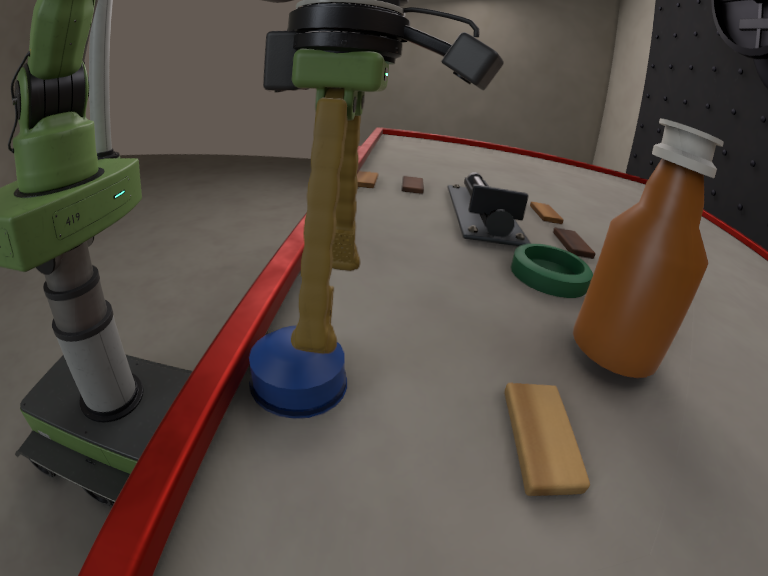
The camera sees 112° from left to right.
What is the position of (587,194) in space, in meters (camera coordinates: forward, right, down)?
(1.028, 0.597, -0.274)

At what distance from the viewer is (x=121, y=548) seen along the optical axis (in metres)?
0.131

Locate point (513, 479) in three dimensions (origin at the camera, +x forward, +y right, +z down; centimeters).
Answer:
(22.6, 8.4, 12.5)

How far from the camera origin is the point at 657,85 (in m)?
1.900

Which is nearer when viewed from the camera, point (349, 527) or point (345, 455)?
point (349, 527)

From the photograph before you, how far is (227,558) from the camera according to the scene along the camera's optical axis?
162 mm

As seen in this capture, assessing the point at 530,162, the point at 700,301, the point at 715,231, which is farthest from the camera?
the point at 530,162

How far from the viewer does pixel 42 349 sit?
1246mm

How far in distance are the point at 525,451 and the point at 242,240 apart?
7.805 feet

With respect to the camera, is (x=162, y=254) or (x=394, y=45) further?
(x=162, y=254)

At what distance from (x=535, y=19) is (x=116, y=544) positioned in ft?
11.999

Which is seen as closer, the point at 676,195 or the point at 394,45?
the point at 394,45

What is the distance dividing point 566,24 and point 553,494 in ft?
11.840

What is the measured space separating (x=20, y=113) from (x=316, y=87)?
683mm

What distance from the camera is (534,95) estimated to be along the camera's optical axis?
2898 millimetres

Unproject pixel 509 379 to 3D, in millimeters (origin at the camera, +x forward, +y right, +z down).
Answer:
(314, 106, 77)

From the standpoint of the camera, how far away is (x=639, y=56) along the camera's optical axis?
2.217 meters

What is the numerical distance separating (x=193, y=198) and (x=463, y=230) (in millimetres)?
3081

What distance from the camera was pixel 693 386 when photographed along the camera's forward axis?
0.312 m

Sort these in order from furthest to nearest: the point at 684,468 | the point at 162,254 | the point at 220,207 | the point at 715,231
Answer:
the point at 220,207
the point at 162,254
the point at 715,231
the point at 684,468

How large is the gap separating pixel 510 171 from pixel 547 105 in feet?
7.816

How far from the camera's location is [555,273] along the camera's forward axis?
44.7 cm

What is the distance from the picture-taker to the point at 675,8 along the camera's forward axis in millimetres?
1543
